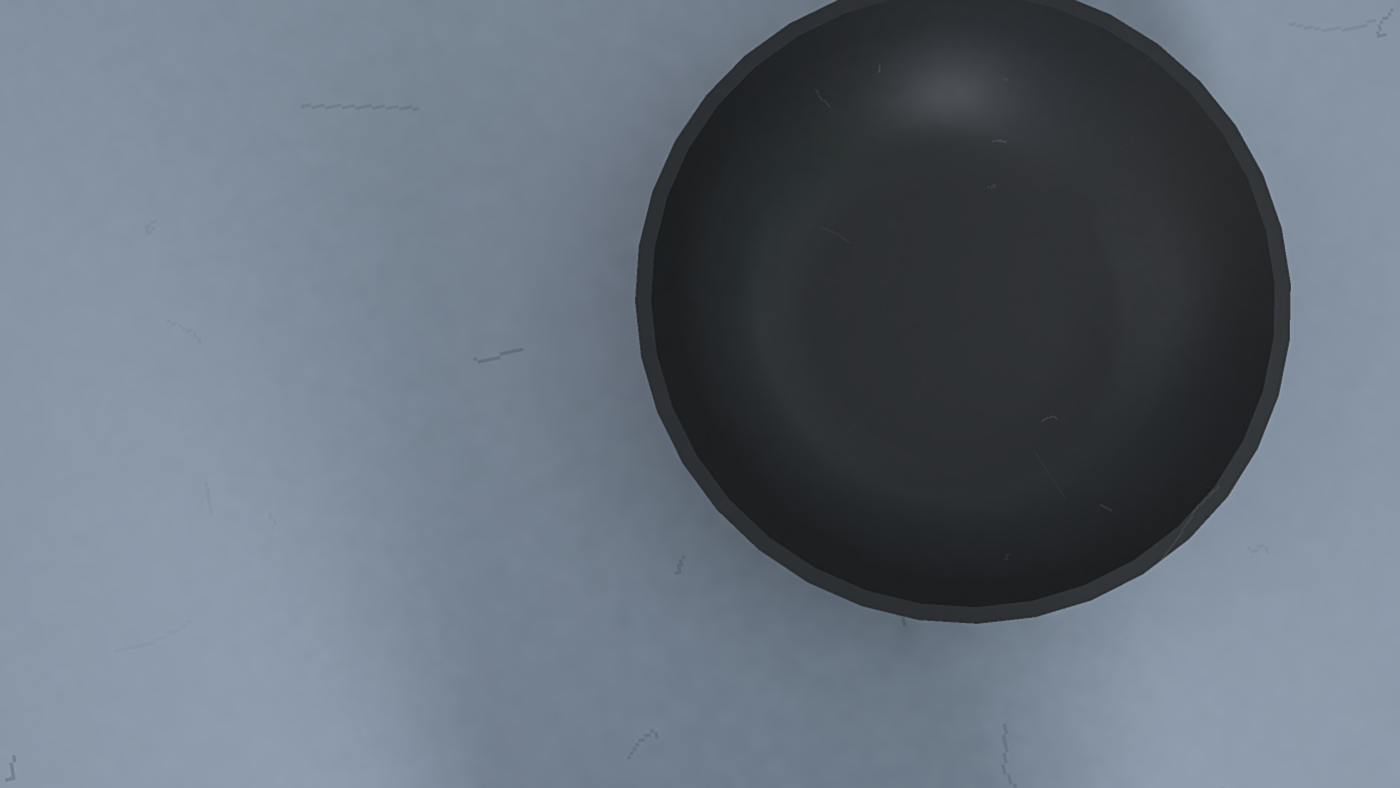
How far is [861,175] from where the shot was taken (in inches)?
11.11

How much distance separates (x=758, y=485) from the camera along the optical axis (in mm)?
261

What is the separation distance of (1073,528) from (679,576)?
7.8 cm

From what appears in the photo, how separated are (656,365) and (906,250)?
62 mm

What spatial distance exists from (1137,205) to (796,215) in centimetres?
6.8

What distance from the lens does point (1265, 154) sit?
0.939 feet

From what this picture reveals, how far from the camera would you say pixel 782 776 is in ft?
0.899

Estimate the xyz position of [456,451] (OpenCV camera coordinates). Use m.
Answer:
(-0.050, 0.012, 0.282)

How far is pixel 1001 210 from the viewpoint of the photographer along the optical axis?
281 mm

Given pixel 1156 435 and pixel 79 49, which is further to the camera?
pixel 79 49

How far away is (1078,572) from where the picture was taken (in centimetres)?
25.3

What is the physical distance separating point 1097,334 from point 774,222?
0.228ft

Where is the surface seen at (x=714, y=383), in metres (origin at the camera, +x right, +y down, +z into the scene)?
(0.003, -0.002, 0.267)

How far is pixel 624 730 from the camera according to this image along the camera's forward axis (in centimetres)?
27.5

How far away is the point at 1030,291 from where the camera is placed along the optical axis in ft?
0.917

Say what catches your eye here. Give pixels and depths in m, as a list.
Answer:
- bowl (963,303): 0.279 m
